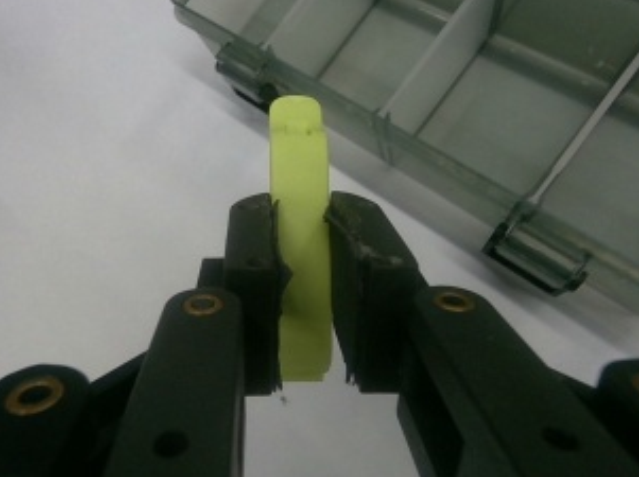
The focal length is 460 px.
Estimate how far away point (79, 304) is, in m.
0.21
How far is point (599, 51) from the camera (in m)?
0.15
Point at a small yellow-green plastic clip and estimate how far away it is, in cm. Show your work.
Position in the image: (300, 164)
Edge pixels: (297, 96), (303, 380)
Size in pixels = √((303 − 297)² + (380 − 96)²) = 284 px
Real size ≈ 6.1 cm
Distance from the camera = focal length × real size / size in pixels = 460 × 6.1 / 284 = 9.9 cm
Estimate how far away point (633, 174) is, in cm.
15.1
